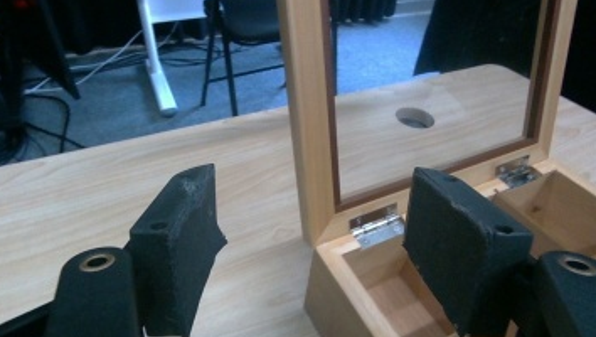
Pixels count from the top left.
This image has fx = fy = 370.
Camera-to-pixel <265, 128> range?
(A) 24 cm
(B) 45 cm
(C) 82 cm
Answer: B
What's the camera's distance to pixel <81, 172>?
(A) 144 cm
(B) 18 cm
(C) 72 cm
(D) 36 cm
Answer: D
Find the depth of pixel <56, 218>.
(A) 32 cm
(B) 64 cm
(C) 131 cm
(D) 266 cm
Answer: A
Which one is more distant from the lens: pixel <388, 100> or pixel <571, 117>?
(A) pixel <388, 100>
(B) pixel <571, 117>
Answer: B
